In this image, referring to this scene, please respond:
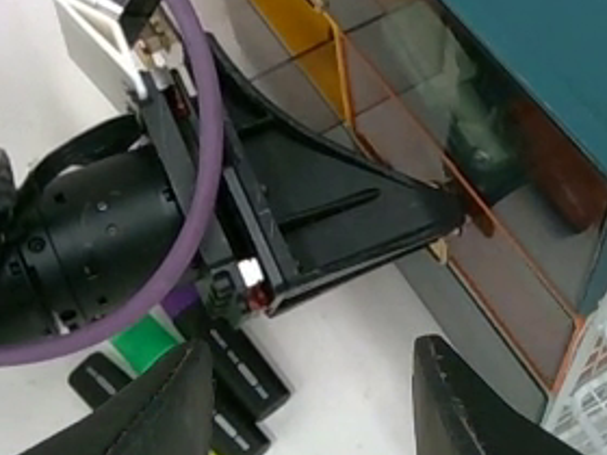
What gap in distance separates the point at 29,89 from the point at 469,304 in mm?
350

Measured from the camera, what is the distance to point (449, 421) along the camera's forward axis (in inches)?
4.00

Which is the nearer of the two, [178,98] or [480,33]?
[480,33]

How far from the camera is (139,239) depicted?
0.976 feet

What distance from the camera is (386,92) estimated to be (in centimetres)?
34.3

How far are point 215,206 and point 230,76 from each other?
47 mm

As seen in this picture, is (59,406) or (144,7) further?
(59,406)

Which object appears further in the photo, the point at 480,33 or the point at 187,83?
the point at 187,83

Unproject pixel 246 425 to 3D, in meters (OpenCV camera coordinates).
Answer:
(-0.028, 0.099, 0.428)

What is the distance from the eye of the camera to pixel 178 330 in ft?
1.50

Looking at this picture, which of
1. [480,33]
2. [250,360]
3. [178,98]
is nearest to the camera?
[480,33]

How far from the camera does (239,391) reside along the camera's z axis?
437 mm

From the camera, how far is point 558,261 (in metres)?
0.27

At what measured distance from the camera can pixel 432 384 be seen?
11.8cm

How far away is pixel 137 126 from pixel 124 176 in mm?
25

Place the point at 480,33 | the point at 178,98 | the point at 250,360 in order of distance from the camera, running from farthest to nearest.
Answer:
the point at 250,360 → the point at 178,98 → the point at 480,33

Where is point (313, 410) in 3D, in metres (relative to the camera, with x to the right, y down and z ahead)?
(0.005, 0.094, 0.438)

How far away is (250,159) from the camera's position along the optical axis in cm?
31.2

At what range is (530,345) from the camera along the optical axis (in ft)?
1.08

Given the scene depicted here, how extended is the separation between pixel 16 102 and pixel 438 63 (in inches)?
14.78

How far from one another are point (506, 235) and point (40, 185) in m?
0.17

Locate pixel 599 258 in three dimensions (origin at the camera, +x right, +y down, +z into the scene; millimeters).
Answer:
(85, 9, 242)

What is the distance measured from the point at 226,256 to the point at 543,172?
0.11 m
